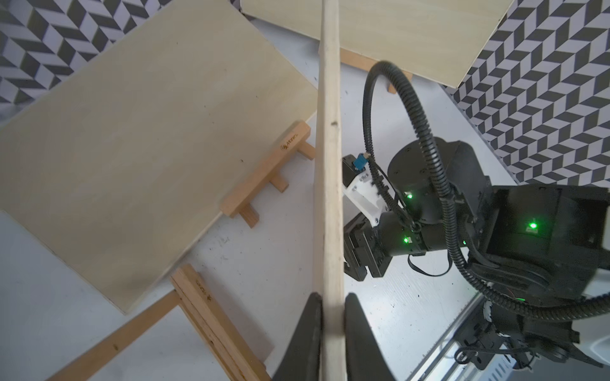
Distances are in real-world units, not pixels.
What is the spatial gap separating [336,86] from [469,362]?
1.623 ft

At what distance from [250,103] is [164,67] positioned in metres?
0.163

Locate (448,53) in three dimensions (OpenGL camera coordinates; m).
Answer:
(0.259, 0.267, -0.418)

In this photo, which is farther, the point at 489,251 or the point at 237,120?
the point at 237,120

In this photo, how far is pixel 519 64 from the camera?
1.447ft

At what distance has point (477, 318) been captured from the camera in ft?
1.285

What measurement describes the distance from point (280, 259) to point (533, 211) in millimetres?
322

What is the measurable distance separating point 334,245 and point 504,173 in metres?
0.679

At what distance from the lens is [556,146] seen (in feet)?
1.520

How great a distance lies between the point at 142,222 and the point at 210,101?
0.221 m

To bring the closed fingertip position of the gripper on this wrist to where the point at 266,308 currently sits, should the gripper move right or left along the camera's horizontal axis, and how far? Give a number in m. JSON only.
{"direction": "left", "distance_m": 0.080}

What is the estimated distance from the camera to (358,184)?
0.266 metres

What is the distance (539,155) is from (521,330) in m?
0.400

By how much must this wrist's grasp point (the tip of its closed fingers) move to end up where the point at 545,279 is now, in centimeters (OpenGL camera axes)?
(16.8, -0.5, -6.1)

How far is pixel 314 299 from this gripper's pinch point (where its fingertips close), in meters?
0.015

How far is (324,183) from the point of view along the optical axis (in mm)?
90

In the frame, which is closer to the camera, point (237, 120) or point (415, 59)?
point (237, 120)

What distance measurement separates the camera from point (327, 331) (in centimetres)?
7.6

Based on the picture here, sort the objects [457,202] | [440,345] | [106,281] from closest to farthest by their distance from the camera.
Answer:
1. [457,202]
2. [106,281]
3. [440,345]

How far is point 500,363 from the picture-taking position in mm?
379

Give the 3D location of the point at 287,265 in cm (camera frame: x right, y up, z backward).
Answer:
(-5.0, -11.0, -36.9)

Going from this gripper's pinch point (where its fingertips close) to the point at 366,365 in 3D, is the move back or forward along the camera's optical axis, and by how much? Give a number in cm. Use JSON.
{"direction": "back", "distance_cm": 3.6}

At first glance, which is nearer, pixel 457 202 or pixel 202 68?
pixel 457 202

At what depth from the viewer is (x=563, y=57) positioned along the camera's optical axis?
388 mm

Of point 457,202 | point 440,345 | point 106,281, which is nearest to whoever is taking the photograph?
point 457,202

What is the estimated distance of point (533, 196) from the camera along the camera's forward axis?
0.586ft

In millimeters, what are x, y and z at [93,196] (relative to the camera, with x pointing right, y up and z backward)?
(-352, 3, -336)
